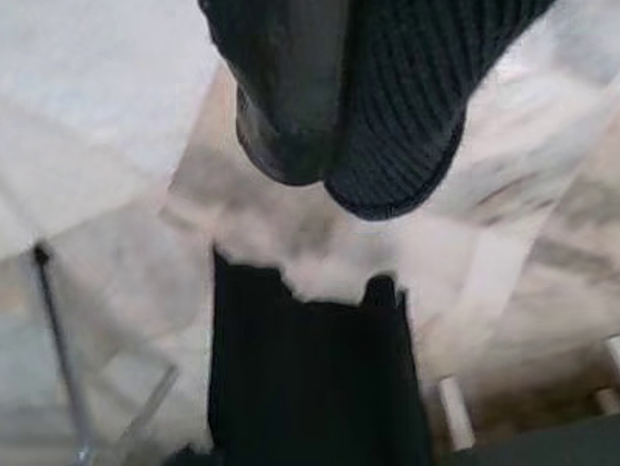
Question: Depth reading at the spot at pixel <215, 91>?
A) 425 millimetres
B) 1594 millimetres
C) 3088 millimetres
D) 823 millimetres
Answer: D

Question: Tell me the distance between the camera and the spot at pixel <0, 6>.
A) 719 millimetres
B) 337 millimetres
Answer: A

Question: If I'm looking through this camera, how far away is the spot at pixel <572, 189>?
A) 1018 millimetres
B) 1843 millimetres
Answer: A

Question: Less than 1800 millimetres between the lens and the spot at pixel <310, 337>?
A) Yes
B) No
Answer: A

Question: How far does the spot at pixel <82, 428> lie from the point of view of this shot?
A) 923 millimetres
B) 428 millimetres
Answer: A

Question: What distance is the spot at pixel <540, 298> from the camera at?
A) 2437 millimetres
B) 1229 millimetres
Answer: B

